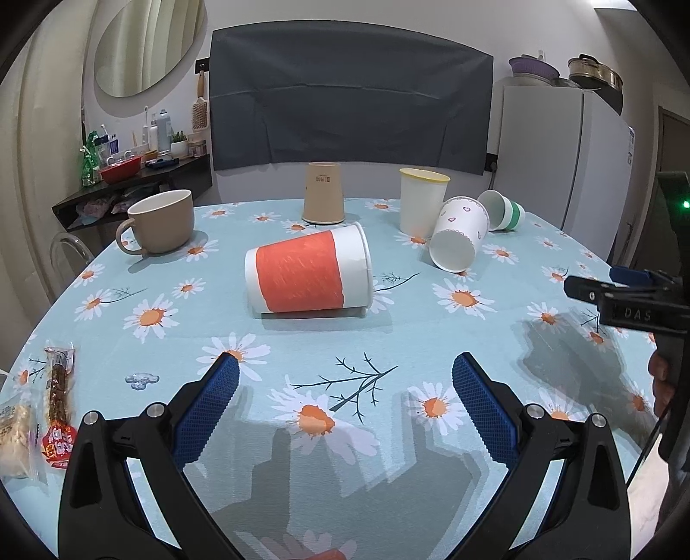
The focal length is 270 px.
If the robot picked up the orange-banded paper cup at [308, 272], would it need to carry it left or right to reach the yellow-rimmed white cup at [421, 200]?
Right
Taking the beige mug at [162, 221] as reference, does the yellow-rimmed white cup at [421, 200] lie to the right or left of it in the picture?
Right
With the orange-banded paper cup at [308, 272] as the destination, does the beige mug at [162, 221] travel closer to the camera or farther from the camera?
Closer
To put the green-banded cup at [503, 210] where the brown paper cup at [324, 193] is, should it go right or left in the photo?
Left
From where the camera sits, is the orange-banded paper cup at [308, 272] closer or farther than the green-banded cup at [503, 210]?
Closer
If the orange-banded paper cup at [308, 272] is the reference, is the yellow-rimmed white cup at [421, 200] farther from the camera or closer?
Farther
